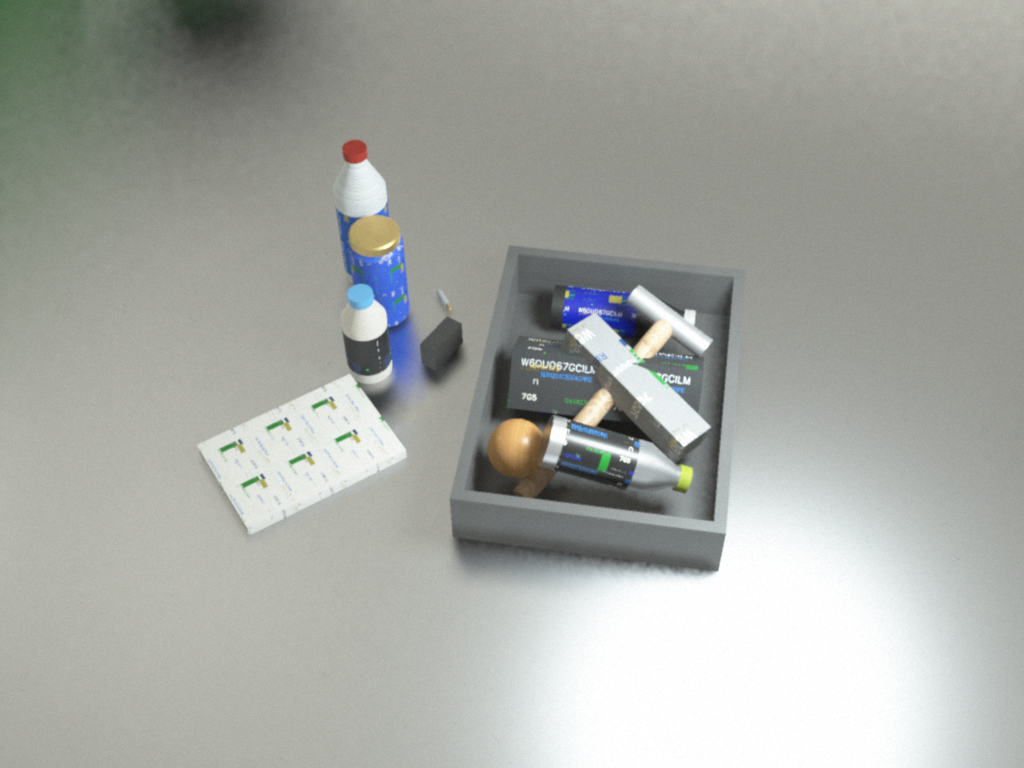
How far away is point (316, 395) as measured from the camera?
1661 millimetres

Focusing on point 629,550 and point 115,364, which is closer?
point 629,550

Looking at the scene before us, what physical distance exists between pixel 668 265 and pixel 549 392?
0.248 meters

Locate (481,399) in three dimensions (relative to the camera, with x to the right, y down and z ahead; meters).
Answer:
(-0.035, 0.018, 1.576)

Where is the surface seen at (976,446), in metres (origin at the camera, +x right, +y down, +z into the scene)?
(0.551, 0.074, 1.619)

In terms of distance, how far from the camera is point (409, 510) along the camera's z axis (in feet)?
5.144

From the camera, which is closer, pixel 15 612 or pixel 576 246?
pixel 15 612

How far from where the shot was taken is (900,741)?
4.522 feet

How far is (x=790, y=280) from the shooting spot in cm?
179.9

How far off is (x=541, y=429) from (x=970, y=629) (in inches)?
20.92

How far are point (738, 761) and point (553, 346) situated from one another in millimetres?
524

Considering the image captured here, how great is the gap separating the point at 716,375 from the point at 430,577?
44.9cm

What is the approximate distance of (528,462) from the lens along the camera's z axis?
1517mm

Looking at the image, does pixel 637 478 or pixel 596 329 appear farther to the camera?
pixel 596 329

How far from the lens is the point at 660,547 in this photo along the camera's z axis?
4.896 feet

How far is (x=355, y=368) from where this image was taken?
167.6cm

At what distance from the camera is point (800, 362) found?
5.600 ft
